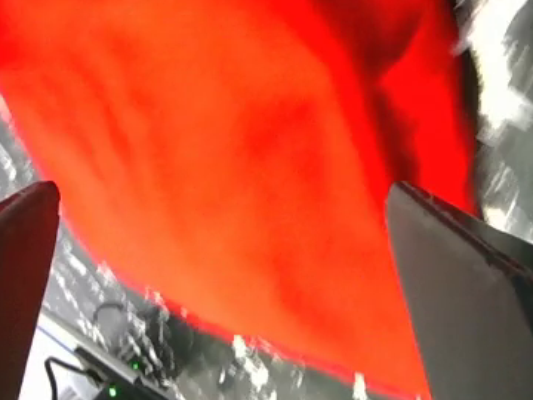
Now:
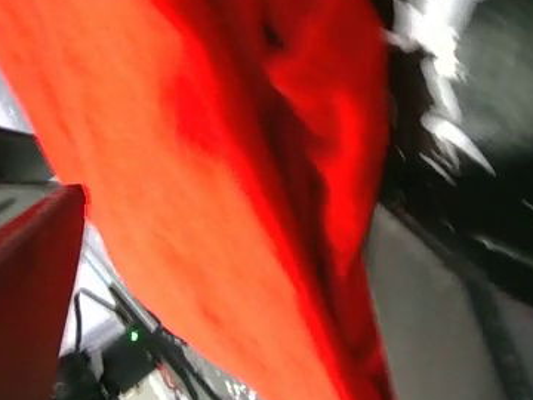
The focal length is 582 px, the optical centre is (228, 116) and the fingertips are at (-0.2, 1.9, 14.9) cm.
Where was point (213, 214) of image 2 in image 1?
[307, 208]
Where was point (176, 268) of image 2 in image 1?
[250, 264]
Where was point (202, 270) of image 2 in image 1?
[283, 258]
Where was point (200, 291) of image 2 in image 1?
[278, 278]
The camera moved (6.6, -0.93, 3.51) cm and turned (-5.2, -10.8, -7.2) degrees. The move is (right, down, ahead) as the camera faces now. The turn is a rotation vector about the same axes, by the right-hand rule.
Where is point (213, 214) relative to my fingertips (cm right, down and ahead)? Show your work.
Match in image 1: (307, 208)
Lens distortion: small
Corrected for the turn = (307, 208) rotated by (5.2, 10.8, 7.2) degrees = (412, 174)
Shift in x = 412 − 213 = 199 px
Pixels from centre = 412 − 228 = 184 px
Depth = (focal length × move right − pixels from centre × move ahead) / shift = (582 × 6.6 − 184 × 3.51) / 199 = (3841.2 − 645.84) / 199 = 3195.36 / 199 = 16.1 cm
Right of the camera = (x − centre x) × depth / focal length = (213 − 228) × 16.1 / 582 = -0.4 cm
Down from the camera = (y − centre y) × depth / focal length = (214 − 116) × 16.1 / 582 = 2.7 cm
Offset = (right, down, depth) − fingertips = (-0.4, 2.7, 16.1) − (-0.2, 1.9, 14.9) = (-0.2, 0.8, 1.2) cm
Between the fingers? maybe
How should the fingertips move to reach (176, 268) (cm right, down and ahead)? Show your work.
Match in image 1: (250, 264)
Lens distortion: small
Corrected for the turn = (250, 264) rotated by (5.2, 10.8, 7.2) degrees = (345, 220)
Shift in x = 345 − 176 = 169 px
Pixels from centre = 345 − 228 = 117 px
Depth = (focal length × move right − pixels from centre × move ahead) / shift = (582 × 6.6 − 117 × 3.51) / 169 = (3841.2 − 410.67) / 169 = 3430.53 / 169 = 20.3 cm
Right of the camera = (x − centre x) × depth / focal length = (176 − 228) × 20.3 / 582 = -1.8 cm
Down from the camera = (y − centre y) × depth / focal length = (268 − 116) × 20.3 / 582 = 5.3 cm
Offset = (right, down, depth) − fingertips = (-1.8, 5.3, 20.3) − (-0.2, 1.9, 14.9) = (-1.6, 3.4, 5.4) cm
Between the fingers? no
